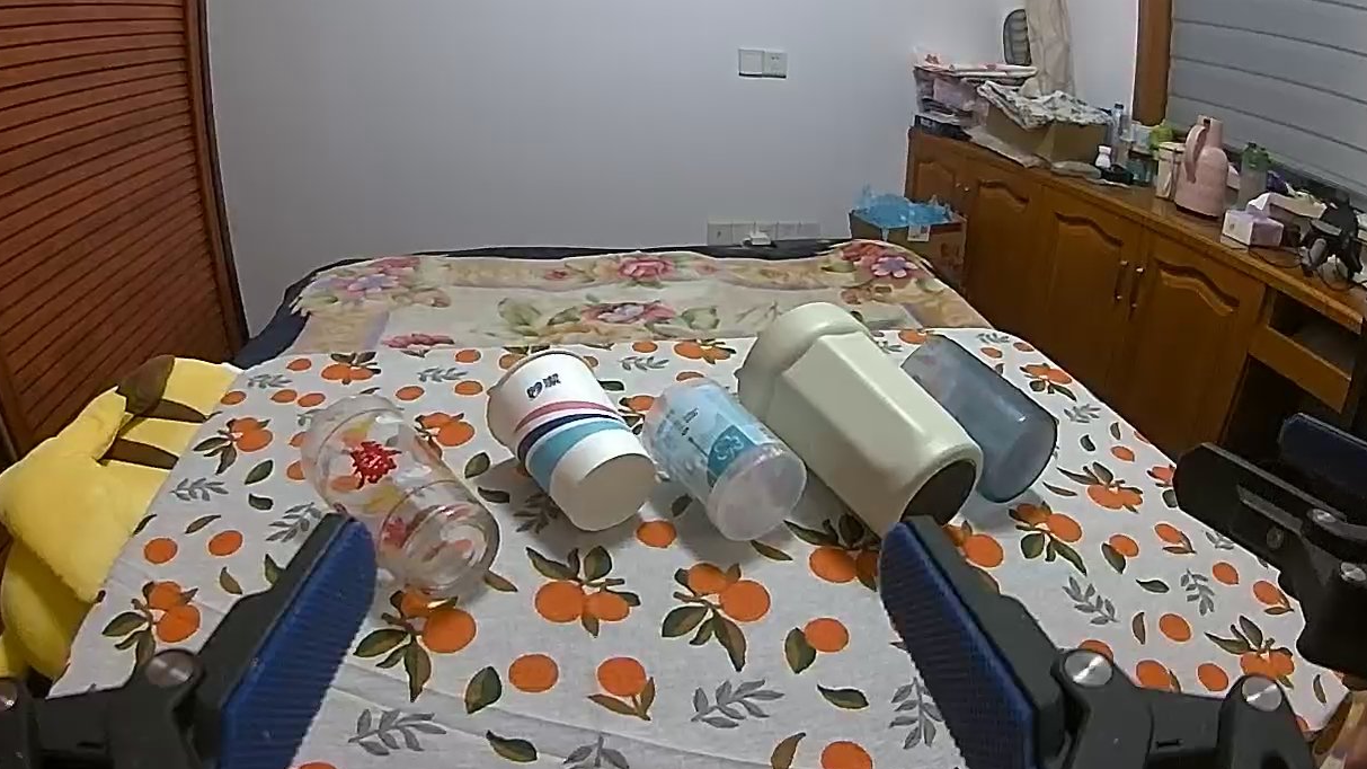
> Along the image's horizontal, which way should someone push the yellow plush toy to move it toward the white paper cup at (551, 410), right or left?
right
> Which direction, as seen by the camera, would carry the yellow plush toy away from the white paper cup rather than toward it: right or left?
left
